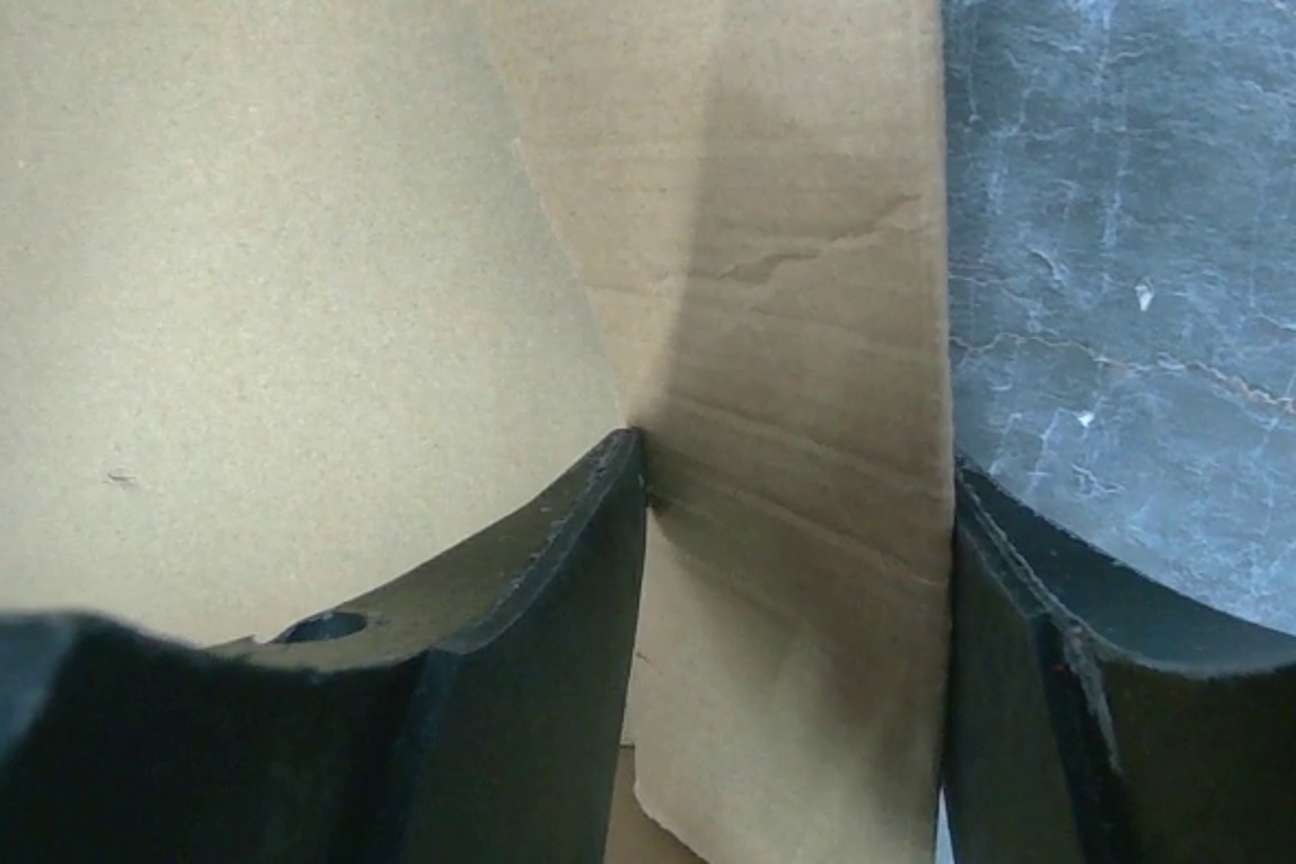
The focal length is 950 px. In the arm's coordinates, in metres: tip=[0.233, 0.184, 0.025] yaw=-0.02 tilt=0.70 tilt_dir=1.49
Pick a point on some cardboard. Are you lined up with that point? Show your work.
Cardboard: pixel (193, 5)
Going straight down, the gripper lands at: (775, 448)
Error right in the image ≈ -0.091 m
Error up in the image ≈ 0.068 m
Image right, in the arm's axes = (cos(yaw), sin(yaw)) = (cos(-0.02), sin(-0.02)) = (1.000, -0.020)
Image up, in the arm's axes = (-sin(yaw), cos(yaw)) = (0.020, 1.000)
Move = error right · image right + error up · image up = -0.091 · (1.000, -0.020) + 0.068 · (0.020, 1.000) = (-0.090, 0.070) m
Goal = tip + move = (0.233, 0.184) + (-0.090, 0.070) = (0.143, 0.254) m
Distance to move = √((-0.090)² + 0.070²) = 0.114 m
Lined up (within 0.02 m)? 0.114 ≥ 0.02, so no
